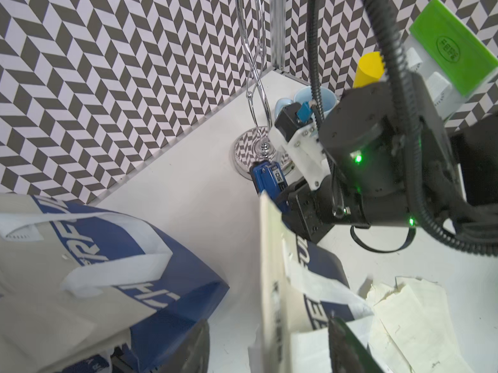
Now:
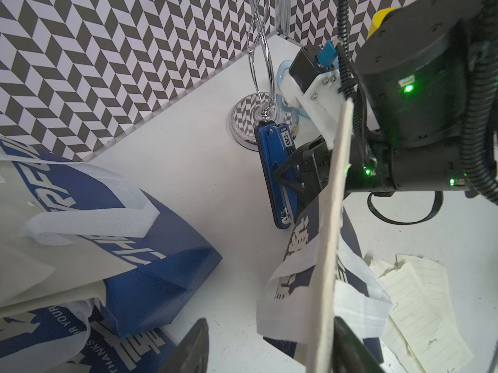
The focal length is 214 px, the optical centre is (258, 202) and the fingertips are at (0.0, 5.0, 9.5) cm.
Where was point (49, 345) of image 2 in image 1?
out of view
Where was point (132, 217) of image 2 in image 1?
[151, 262]
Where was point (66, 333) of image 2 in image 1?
[90, 370]
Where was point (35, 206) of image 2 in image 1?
[68, 258]
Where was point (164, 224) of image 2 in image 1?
[177, 261]
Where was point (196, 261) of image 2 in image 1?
[207, 294]
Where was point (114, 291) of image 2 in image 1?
[136, 331]
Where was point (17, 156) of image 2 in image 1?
[52, 214]
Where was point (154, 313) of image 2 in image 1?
[169, 347]
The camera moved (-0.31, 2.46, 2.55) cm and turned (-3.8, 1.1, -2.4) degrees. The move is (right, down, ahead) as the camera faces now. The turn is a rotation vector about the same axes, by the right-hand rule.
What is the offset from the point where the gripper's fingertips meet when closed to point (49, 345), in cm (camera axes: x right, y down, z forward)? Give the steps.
Same point in image 1: out of view, so can't triangulate
Depth ≈ 17.7 cm
Right of the camera ≈ -17.5 cm
Down from the camera ≈ 11.1 cm
From the fingertips = (right, down, depth) − fingertips = (-17.5, 11.1, 17.7) − (0.0, 5.0, 9.5) = (-17.5, 6.1, 8.2) cm
If I closed now, would that point be between the fingertips? no
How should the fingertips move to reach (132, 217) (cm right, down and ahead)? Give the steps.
Same point in image 1: (151, 262)
Lens distortion: small, but non-square pixels can throw off triangulation
Depth ≈ 19.4 cm
Right of the camera = (x − centre x) × depth ÷ focal length = (132 − 258) × 19.4 ÷ 214 = -11.4 cm
Down from the camera = (y − centre y) × depth ÷ focal length = (217 − 202) × 19.4 ÷ 214 = 1.4 cm
From the fingertips = (right, down, depth) − fingertips = (-11.4, 1.4, 19.4) − (0.0, 5.0, 9.5) = (-11.4, -3.6, 9.9) cm
If I closed now, would that point be between the fingertips? no
